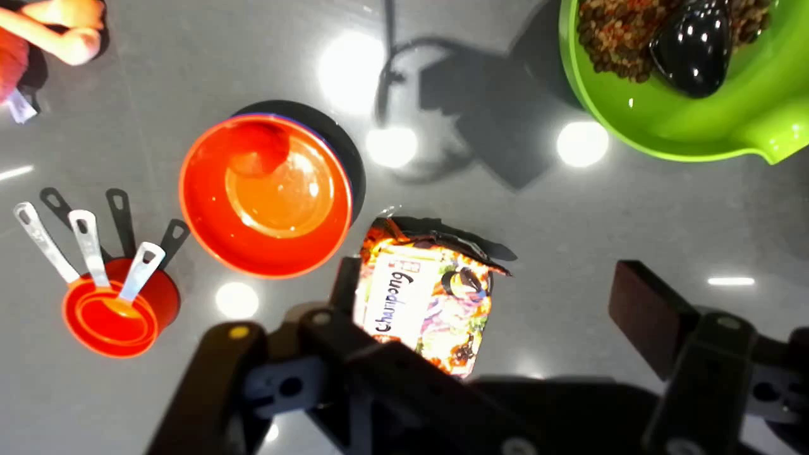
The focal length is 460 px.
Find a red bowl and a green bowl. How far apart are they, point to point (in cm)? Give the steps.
Red bowl: pixel (270, 253), depth ≈ 42.4 cm
Green bowl: pixel (751, 119), depth ≈ 33.1 cm
Offset in the image plane ≈ 38.3 cm
Depth offset = 42.4 − 33.1 = 9.3 cm
Straight-line distance = √(offset in the image plane² + depth offset²) = √(38.3² + 9.3²) = 39.4 cm
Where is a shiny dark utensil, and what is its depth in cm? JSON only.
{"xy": [692, 42], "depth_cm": 32.4}
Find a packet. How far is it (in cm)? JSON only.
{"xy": [422, 301], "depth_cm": 41.4}
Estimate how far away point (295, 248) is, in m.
0.426
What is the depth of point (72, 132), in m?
0.413
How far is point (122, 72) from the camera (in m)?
0.389
